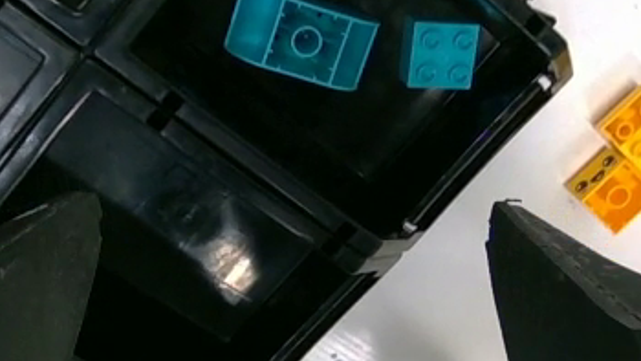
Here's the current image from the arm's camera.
To tow the orange bricks toward the nearer side edge of the picture, do you pull it left?
Options: no | yes
Answer: no
Is the orange bricks less or more of a hazard to an arm working on the left side of the view than to one on the right?
Options: more | less
Answer: less
